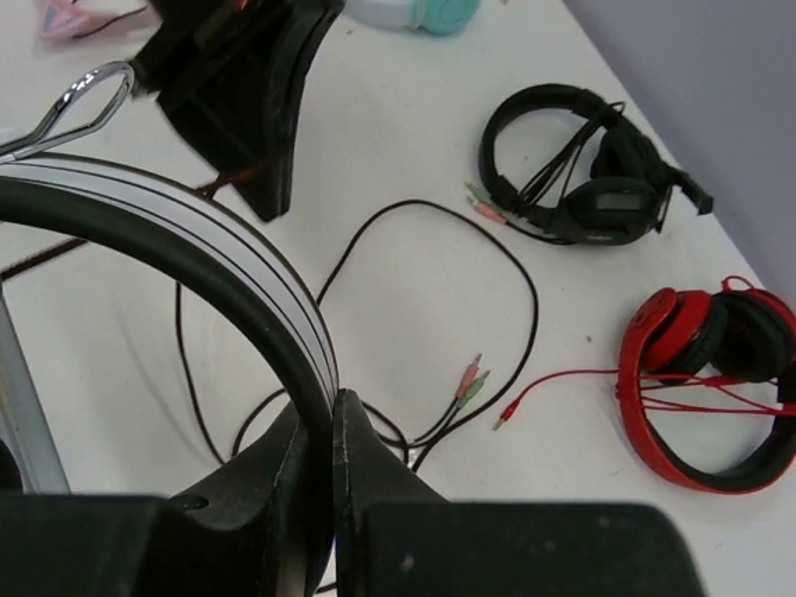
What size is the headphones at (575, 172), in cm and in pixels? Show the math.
Physical size ≈ 19.4 cm
Edge pixels: (504, 102), (640, 236)
Size in pixels = √((640 − 504)² + (236 − 102)²) = 191 px
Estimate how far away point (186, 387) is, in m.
0.473
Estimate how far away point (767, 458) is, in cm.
48.4
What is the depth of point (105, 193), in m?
0.099
